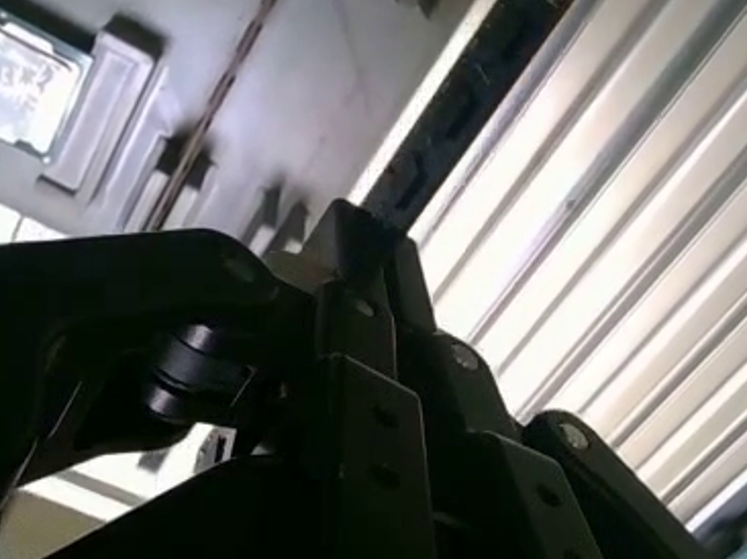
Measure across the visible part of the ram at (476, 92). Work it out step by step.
Physical size ≈ 1.1 cm
Endpoints: (449, 73), (497, 107)
Size in pixels = sqrt((497 - 449)^2 + (107 - 73)^2) = 59 px
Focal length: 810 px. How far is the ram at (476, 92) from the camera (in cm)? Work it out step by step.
Distance from the camera = focal length * physical size / size in pixels = 810 * 1.1 / 59 = 15.1 cm
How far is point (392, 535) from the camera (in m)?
0.074
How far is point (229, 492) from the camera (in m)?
0.082
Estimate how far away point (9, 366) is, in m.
0.078
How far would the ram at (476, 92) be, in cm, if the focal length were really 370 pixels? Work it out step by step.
Distance from the camera = focal length * physical size / size in pixels = 370 * 1.1 / 59 = 6.9 cm
